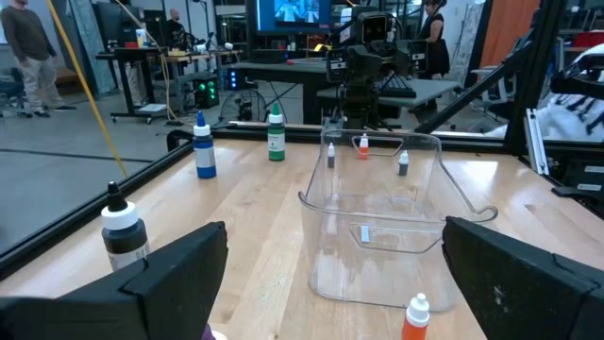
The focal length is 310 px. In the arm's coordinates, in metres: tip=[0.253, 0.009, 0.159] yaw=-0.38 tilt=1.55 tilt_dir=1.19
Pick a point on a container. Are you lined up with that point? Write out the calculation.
Container: at (380, 229)
Going straight down, the gripper lands: below the image
Offset right in the image ≈ 0.056 m
Offset up in the image ≈ 0.128 m
Image right, in the arm's axes = (cos(yaw), sin(yaw)) = (cos(-0.38), sin(-0.38)) = (0.929, -0.371)
Image up, in the arm's axes = (-sin(yaw), cos(yaw)) = (0.371, 0.929)
Move = offset right * image right + offset up * image up = 0.056 * (0.929, -0.371) + 0.128 * (0.371, 0.929) = (0.100, 0.098) m
Target = tip + move = (0.253, 0.009) + (0.100, 0.098) = (0.353, 0.107) m
Distance to move = sqrt(0.100^2 + 0.098^2) = 0.140 m
Lined up (within 0.02 m)? 0.140 >= 0.02, so no
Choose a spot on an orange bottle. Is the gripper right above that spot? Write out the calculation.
Orange bottle: at (418, 314)
Going straight down, the gripper lands: below the image
Offset right in the image ≈ 0.080 m
Offset up in the image ≈ 0.084 m
Image right, in the arm's axes = (cos(yaw), sin(yaw)) = (cos(-0.38), sin(-0.38)) = (0.929, -0.371)
Image up, in the arm's axes = (-sin(yaw), cos(yaw)) = (0.371, 0.929)
Move = offset right * image right + offset up * image up = 0.080 * (0.929, -0.371) + 0.084 * (0.371, 0.929) = (0.105, 0.048) m
Target = tip + move = (0.253, 0.009) + (0.105, 0.048) = (0.358, 0.057) m
Distance to move = sqrt(0.105^2 + 0.048^2) = 0.115 m
Lined up (within 0.02 m)? 0.115 >= 0.02, so no
